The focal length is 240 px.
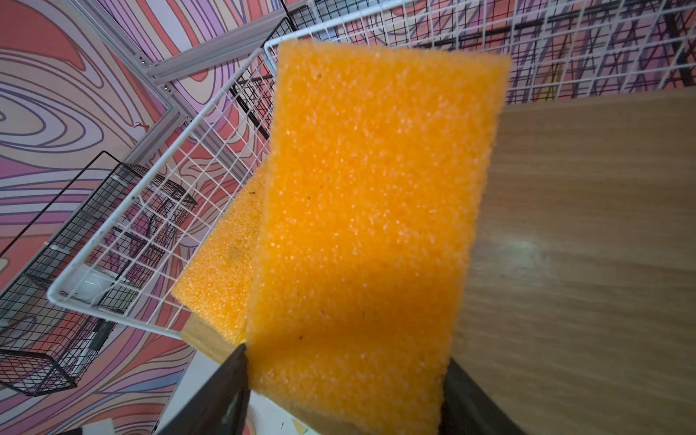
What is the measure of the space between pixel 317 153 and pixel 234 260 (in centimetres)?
9.7

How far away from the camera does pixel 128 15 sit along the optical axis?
18.58 inches

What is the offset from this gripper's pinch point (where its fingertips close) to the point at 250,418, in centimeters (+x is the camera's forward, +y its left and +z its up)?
(42.1, 18.2, -34.8)

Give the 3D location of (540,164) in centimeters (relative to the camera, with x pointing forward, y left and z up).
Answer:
(12.4, -10.4, 2.5)

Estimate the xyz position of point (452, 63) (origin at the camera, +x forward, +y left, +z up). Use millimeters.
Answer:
(64, -31, 37)

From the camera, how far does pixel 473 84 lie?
63mm

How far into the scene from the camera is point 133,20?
0.478 m

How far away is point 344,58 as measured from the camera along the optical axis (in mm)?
68

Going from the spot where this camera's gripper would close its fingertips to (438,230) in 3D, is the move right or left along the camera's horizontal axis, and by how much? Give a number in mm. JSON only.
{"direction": "right", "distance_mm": 29}

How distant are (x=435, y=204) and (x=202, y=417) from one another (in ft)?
0.265

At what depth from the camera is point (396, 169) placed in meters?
0.070

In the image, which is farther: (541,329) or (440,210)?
(541,329)

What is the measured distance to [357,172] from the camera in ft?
0.234

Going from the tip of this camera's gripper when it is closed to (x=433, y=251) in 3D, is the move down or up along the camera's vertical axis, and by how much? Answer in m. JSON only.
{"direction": "up", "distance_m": 0.041}

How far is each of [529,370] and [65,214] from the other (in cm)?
71.4

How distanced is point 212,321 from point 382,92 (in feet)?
0.424

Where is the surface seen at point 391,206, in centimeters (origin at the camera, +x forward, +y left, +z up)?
(7.1, -1.6, 0.3)

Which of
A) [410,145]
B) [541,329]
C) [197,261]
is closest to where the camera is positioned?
[410,145]

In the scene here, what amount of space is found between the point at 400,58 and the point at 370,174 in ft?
0.098

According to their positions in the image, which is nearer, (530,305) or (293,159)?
(293,159)

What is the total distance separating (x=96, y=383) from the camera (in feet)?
1.769

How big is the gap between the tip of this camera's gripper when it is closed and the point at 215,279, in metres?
0.085

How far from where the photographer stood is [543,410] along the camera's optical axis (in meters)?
0.080

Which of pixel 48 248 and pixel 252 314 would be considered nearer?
pixel 252 314

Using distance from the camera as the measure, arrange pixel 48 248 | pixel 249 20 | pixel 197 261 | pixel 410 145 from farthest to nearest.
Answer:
pixel 48 248, pixel 249 20, pixel 197 261, pixel 410 145

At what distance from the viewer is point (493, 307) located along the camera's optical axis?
0.099 metres
